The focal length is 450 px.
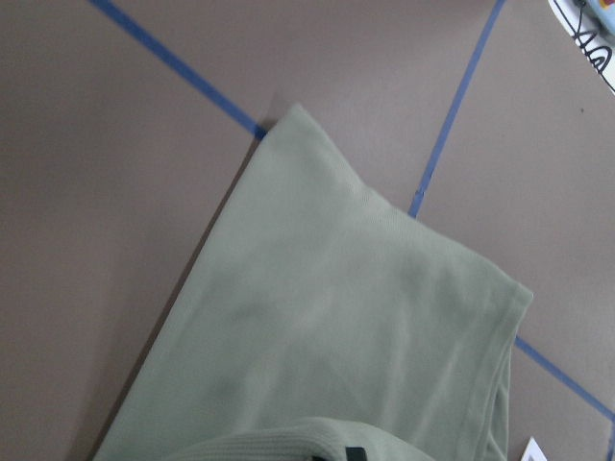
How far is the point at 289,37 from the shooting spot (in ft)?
1.201

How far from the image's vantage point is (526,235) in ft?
1.613

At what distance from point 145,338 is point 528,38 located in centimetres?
54.2

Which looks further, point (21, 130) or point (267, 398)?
point (267, 398)

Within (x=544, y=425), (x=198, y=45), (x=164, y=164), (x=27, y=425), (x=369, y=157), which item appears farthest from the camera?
(x=544, y=425)

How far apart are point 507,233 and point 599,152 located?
237 millimetres

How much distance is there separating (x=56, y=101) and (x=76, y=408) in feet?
0.611

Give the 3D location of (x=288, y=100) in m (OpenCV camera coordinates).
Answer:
(-0.015, -0.106, 0.358)

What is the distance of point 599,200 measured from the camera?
579 millimetres

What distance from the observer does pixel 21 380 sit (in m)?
0.250

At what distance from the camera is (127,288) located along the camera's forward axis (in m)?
0.284

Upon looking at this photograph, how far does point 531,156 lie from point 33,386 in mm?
521

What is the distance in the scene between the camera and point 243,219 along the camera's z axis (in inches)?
12.86

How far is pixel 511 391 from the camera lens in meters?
0.454

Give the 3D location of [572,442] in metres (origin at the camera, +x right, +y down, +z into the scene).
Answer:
(0.294, 0.233, 0.494)

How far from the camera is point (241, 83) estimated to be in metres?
0.340

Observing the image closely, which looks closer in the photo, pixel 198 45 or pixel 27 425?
pixel 27 425

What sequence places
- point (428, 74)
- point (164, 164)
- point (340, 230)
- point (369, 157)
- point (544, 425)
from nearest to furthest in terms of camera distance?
1. point (164, 164)
2. point (340, 230)
3. point (369, 157)
4. point (428, 74)
5. point (544, 425)

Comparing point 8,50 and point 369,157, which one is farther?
point 369,157

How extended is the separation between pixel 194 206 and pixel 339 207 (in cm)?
12.0

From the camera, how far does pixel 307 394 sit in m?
0.339

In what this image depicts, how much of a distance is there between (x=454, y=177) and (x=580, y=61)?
1.040 feet

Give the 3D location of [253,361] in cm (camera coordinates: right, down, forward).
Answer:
(-3.9, 9.2, 32.0)
